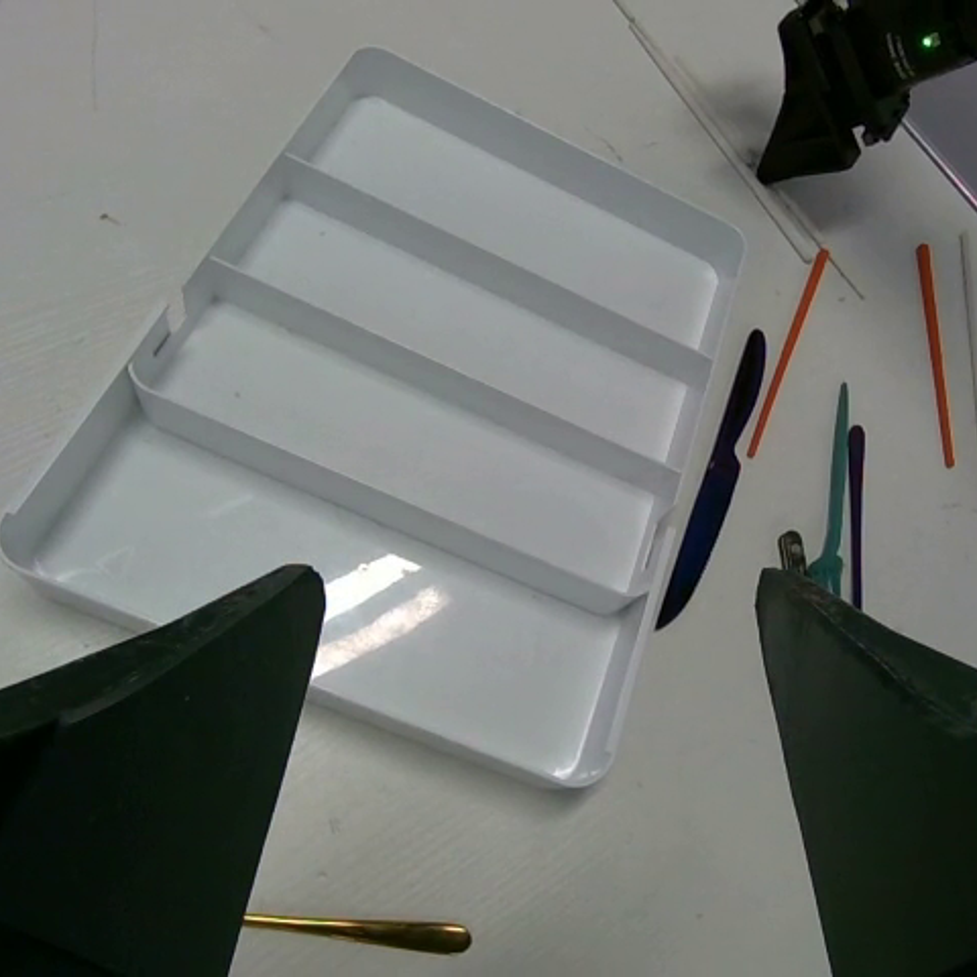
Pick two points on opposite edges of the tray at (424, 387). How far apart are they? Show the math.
True size ≈ 27.0 cm
Edge pixels: (183, 311), (675, 500)
Apparent size = √((675 − 183)² + (500 − 311)²) = 527 px
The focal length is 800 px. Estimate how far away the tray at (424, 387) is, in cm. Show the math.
Depth = focal length × true size ÷ apparent size = 800 × 27.0 ÷ 527 = 41.0 cm
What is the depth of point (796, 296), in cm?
55.0
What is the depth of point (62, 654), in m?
0.336
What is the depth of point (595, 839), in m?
0.374
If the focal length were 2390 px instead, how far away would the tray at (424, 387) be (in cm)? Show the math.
Depth = focal length × true size ÷ apparent size = 2390 × 27.0 ÷ 527 = 122.4 cm
